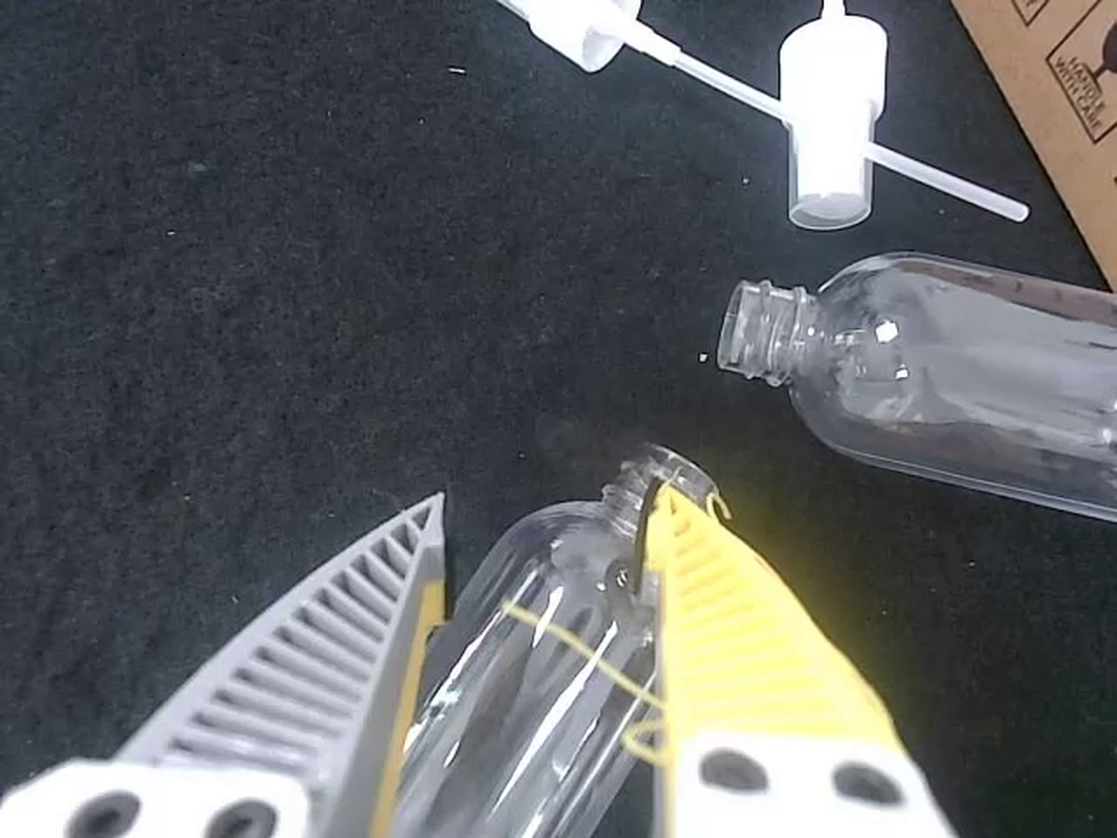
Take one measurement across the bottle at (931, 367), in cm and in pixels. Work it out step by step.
Real span ≈ 4.1 cm
Endpoints: (908, 471), (955, 262)
Span in pixels = √((955 - 908)² + (471 - 262)²) = 214 px
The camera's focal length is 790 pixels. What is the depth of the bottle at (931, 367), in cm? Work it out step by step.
Depth = focal length × real span / span in pixels = 790 × 4.1 / 214 = 15.1 cm
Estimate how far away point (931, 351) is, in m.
0.143
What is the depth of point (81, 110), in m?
0.201
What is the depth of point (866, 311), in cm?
15.0
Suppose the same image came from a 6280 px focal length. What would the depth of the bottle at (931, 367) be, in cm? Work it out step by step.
Depth = focal length × real span / span in pixels = 6280 × 4.1 / 214 = 120.3 cm
